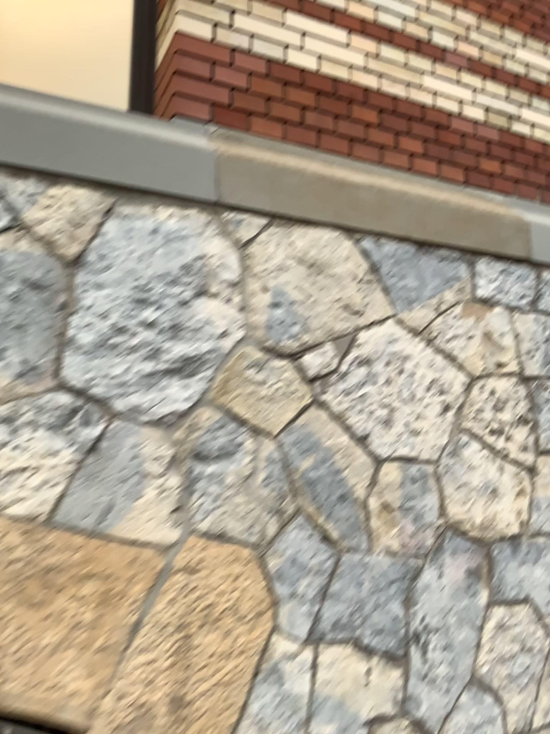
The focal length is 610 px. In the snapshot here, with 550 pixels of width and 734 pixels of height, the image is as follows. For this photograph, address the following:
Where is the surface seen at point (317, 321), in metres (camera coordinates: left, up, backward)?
(-0.13, 0.12, -1.86)

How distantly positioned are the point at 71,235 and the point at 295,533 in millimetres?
1004

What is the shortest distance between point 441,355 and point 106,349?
111cm

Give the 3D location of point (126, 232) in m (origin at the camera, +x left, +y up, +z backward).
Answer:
(0.40, 0.34, -1.64)

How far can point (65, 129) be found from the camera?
1620mm

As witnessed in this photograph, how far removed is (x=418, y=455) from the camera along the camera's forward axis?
1.95 metres

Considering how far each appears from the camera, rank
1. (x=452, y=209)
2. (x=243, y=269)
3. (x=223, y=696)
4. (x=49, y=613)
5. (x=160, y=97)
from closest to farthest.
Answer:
(x=49, y=613), (x=223, y=696), (x=243, y=269), (x=160, y=97), (x=452, y=209)

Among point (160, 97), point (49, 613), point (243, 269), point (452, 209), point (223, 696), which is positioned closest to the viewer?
point (49, 613)

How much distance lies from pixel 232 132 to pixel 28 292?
2.91ft

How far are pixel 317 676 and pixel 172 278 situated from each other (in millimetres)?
1160

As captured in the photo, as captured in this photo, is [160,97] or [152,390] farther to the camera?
[160,97]

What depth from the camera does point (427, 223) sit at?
2.13 metres

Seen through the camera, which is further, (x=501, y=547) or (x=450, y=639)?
(x=501, y=547)

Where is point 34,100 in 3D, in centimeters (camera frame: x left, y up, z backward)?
(67, 72, -170)

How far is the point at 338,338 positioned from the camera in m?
1.88

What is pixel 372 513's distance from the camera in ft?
6.03

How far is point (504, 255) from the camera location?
2.24 metres

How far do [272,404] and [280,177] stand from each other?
707 mm

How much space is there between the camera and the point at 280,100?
6.78 ft

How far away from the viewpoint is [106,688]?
1.43 meters

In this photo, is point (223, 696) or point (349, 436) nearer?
point (223, 696)

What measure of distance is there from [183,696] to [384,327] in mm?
1194

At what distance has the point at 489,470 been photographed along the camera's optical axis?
6.79ft
